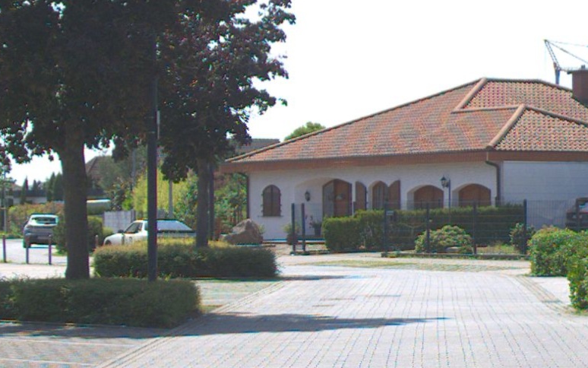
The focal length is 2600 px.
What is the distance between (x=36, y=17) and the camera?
34.6 meters

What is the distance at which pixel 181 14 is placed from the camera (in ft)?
116

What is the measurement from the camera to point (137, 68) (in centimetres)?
3377

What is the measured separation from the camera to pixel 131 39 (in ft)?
111

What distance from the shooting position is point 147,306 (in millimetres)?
33947

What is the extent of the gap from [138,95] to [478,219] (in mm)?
41898

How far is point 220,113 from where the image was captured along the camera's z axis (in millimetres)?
59998

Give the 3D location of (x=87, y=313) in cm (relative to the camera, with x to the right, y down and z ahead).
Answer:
(-272, 170, 3454)

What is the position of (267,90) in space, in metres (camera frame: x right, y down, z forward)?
(-0.62, -2.15, 60.12)

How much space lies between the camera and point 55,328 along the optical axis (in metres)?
32.2

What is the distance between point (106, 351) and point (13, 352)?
102 cm

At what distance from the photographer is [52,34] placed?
34895mm

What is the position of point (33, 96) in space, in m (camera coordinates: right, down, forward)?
(-3.64, -1.21, 36.81)

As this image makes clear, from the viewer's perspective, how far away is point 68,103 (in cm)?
3552
